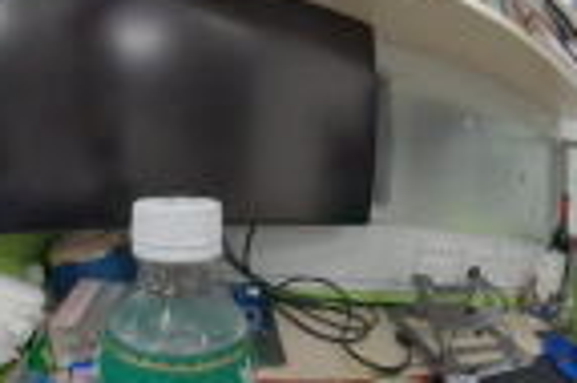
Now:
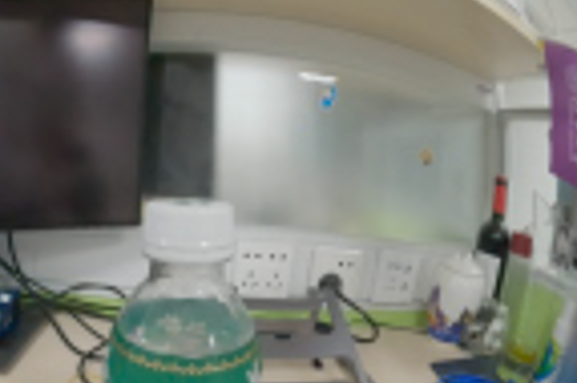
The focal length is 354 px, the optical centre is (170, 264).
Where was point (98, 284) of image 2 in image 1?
[308, 276]
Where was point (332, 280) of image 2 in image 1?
[476, 270]
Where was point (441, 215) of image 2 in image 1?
[528, 220]
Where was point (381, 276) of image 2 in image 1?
[499, 267]
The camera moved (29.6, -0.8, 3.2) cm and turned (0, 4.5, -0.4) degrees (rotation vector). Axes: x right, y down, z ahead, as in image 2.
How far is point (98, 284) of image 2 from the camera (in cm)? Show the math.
Match in image 1: (308, 276)
Lens distortion: too large to triangulate
Estimated depth: about 53.4 cm
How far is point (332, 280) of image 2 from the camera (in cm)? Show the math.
Match in image 1: (476, 270)
Lens distortion: too large to triangulate
Estimated depth: about 47.8 cm
